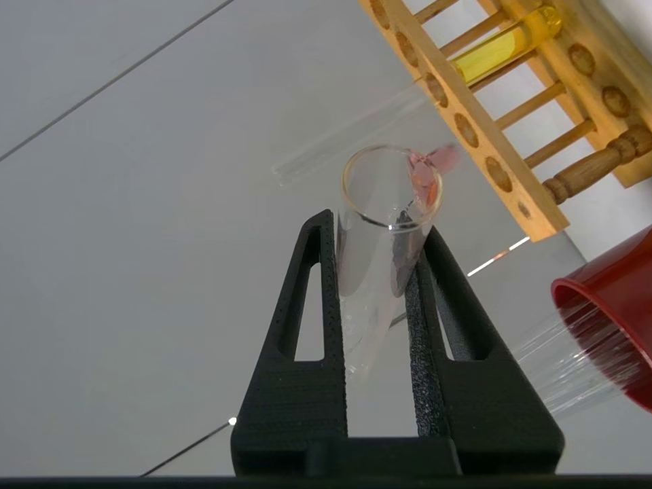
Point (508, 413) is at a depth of 0.07 m.
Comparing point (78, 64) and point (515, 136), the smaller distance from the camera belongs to point (515, 136).
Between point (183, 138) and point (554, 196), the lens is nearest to point (554, 196).
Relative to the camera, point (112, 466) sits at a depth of 0.46 m.
